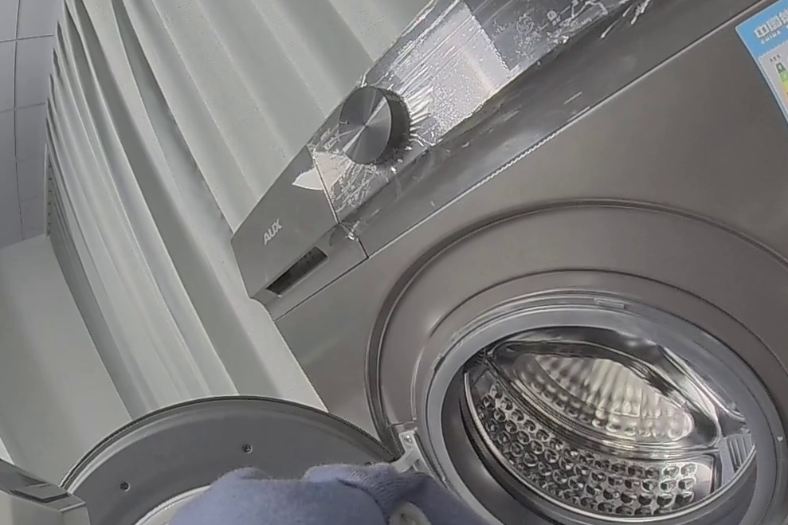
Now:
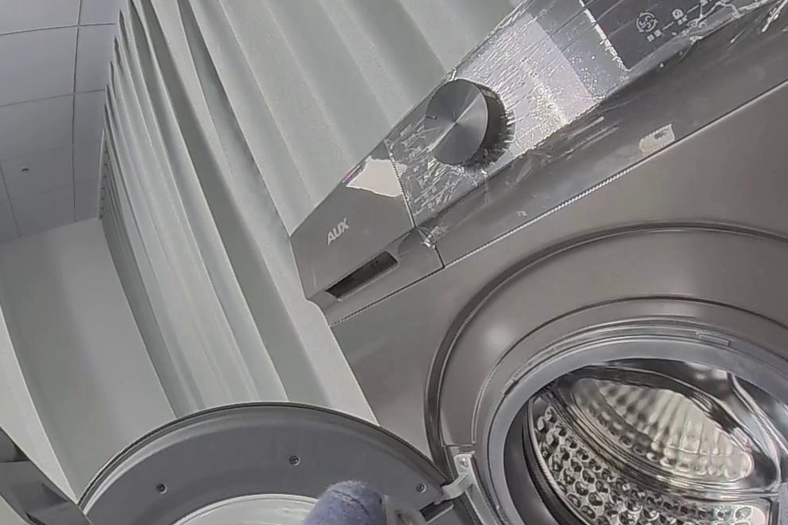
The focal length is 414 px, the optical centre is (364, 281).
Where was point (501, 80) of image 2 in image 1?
[404, 83]
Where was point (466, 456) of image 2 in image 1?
[410, 433]
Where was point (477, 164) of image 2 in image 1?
[387, 162]
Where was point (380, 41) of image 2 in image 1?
[314, 42]
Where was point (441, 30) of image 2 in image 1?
[368, 26]
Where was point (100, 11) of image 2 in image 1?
[38, 23]
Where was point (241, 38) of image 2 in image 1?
[178, 44]
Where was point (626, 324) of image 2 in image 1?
[534, 296]
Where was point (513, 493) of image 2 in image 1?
[455, 461]
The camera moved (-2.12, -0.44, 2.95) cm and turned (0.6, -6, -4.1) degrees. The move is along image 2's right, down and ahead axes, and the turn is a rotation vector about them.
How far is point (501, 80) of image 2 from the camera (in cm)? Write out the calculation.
In image 1: (404, 83)
Lens distortion: too large to triangulate
Depth by eye ≈ 24.7 cm
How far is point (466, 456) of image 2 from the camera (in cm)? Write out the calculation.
In image 1: (410, 433)
Lens distortion: too large to triangulate
Depth by eye ≈ 40.4 cm
